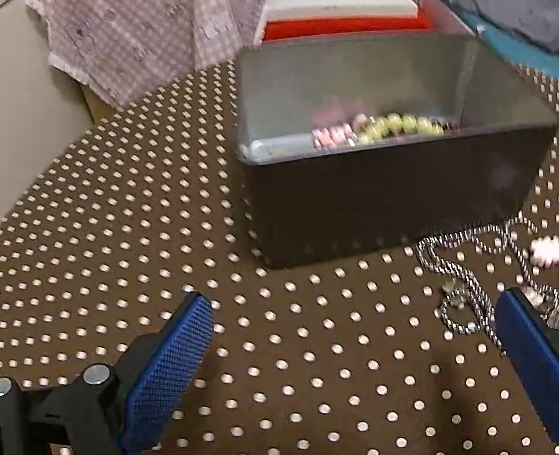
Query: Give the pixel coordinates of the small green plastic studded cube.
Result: No small green plastic studded cube in view, so I can't say.
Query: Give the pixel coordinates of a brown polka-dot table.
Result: (290, 428)
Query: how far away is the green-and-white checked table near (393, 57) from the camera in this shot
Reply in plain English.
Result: I can't spot any green-and-white checked table.
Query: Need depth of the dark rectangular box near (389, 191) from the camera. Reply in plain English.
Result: The dark rectangular box near (389, 191) sits about 14.8 centimeters away.
